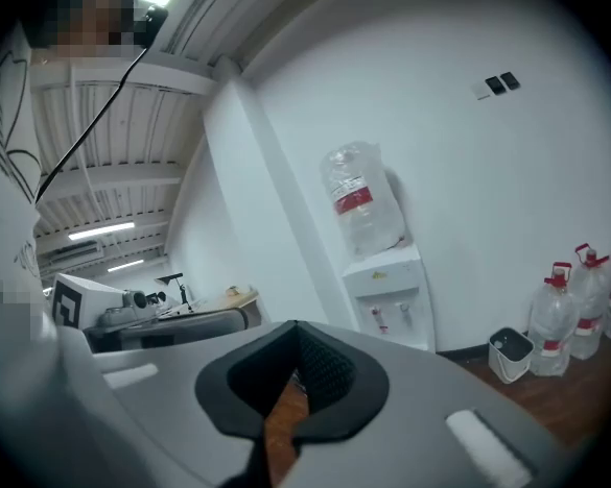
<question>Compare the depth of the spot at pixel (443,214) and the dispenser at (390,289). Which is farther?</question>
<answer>the spot at pixel (443,214)</answer>
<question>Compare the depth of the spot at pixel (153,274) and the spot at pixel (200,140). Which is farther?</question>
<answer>the spot at pixel (153,274)</answer>
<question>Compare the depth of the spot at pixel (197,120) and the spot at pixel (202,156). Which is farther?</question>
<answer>the spot at pixel (202,156)</answer>
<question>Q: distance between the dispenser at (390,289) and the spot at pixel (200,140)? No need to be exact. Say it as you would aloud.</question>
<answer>one hundred six inches</answer>
